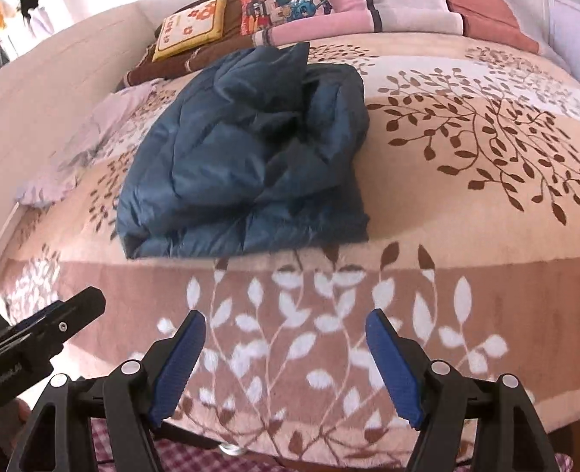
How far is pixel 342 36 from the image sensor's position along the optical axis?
0.70 meters

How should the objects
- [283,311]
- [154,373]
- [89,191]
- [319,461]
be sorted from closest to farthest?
[154,373], [319,461], [283,311], [89,191]

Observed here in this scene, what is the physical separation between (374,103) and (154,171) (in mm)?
341

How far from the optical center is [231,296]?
24.9 cm

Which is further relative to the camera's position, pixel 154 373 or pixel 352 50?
pixel 352 50

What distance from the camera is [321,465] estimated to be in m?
0.15

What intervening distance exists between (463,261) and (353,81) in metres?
0.23

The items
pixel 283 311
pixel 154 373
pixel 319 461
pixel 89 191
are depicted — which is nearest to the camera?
pixel 154 373

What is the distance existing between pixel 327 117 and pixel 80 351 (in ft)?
1.38

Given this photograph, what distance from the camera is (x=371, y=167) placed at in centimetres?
29.6

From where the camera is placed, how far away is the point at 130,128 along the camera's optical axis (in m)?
0.64

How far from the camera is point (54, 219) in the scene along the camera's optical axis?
0.49 metres

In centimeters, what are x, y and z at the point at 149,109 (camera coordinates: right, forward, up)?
(-43.2, 67.9, 39.8)

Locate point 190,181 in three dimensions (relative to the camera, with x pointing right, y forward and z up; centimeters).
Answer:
(-8.1, 20.5, 4.5)

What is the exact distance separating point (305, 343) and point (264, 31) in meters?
1.02

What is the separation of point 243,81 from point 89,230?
38.3 cm

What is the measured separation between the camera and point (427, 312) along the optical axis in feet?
0.63

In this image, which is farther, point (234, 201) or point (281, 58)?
point (281, 58)

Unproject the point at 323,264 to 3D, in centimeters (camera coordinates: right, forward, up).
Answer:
(3.1, 24.2, -2.6)

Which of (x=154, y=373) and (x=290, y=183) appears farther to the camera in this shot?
(x=290, y=183)

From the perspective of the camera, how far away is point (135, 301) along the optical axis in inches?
10.87

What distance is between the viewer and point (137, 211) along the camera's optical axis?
0.775ft

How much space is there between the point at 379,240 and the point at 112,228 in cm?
39.7
